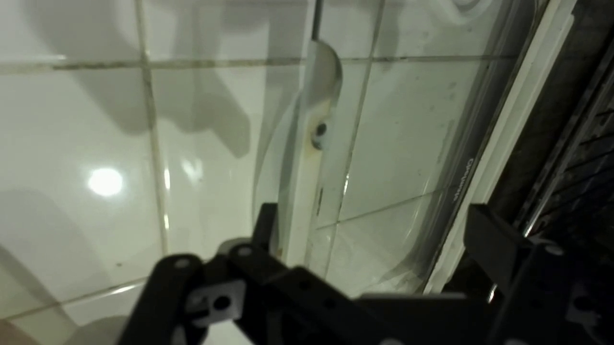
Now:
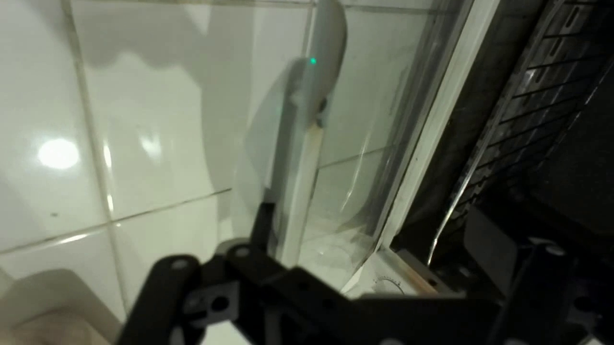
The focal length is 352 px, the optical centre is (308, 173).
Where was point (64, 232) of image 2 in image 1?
[126, 281]
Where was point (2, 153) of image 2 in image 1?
[79, 208]
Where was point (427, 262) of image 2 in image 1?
hidden
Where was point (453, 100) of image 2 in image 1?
[510, 146]
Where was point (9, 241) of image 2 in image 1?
[77, 289]
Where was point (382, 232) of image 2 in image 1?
[430, 278]
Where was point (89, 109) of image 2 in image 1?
[158, 165]
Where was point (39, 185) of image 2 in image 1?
[107, 237]
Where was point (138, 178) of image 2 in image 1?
[196, 228]
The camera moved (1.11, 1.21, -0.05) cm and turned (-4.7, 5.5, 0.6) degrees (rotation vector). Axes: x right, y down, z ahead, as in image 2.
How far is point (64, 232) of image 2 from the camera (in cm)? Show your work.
In image 1: (126, 281)
Lens distortion: small
Corrected for the turn = (126, 281) rotated by (4.7, -5.5, -0.6) degrees = (87, 257)
Disparity in y = 257 - 232 = 25 px
Pixels from centre = 257 - 173 = 84 px
Depth = (focal length × move down - pixels from centre × move ahead) / disparity = (352 × 1.21 - 84 × (-0.05)) / 25 = (425.92 - (-4.2)) / 25 = 430.12 / 25 = 17.2 cm
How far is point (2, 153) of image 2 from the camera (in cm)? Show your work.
In image 1: (79, 208)
Lens distortion: small
Corrected for the turn = (79, 208) rotated by (4.7, -5.5, -0.6) degrees = (29, 183)
Disparity in y = 183 - 153 = 30 px
Pixels from centre = 183 - 173 = 10 px
Depth = (focal length × move down - pixels from centre × move ahead) / disparity = (352 × 1.21 - 10 × (-0.05)) / 30 = (425.92 - (-0.5)) / 30 = 426.42 / 30 = 14.2 cm
